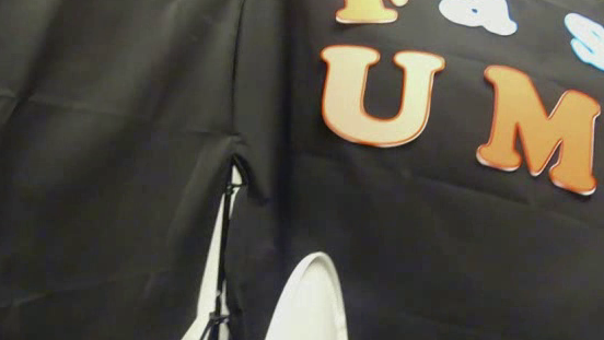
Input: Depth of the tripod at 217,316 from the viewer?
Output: ~117.5 centimetres
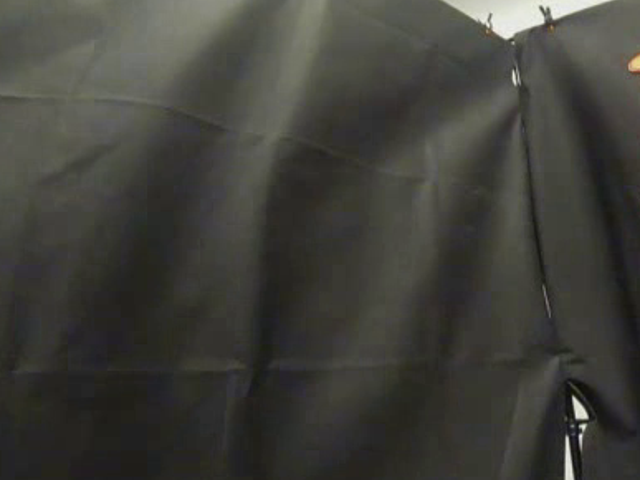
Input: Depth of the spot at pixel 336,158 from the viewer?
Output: ~104.5 centimetres
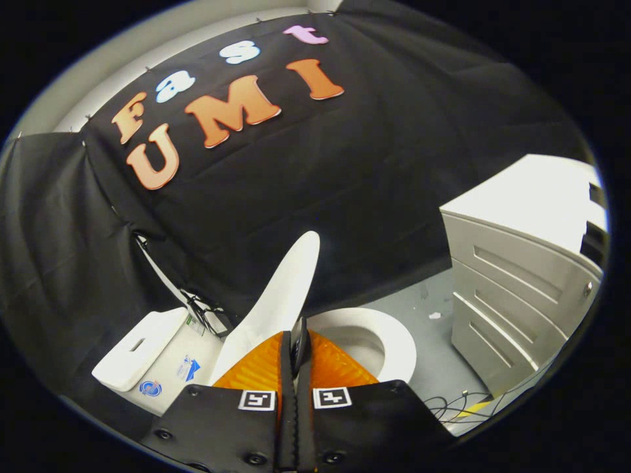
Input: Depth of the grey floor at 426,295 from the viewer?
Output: ~92.8 centimetres
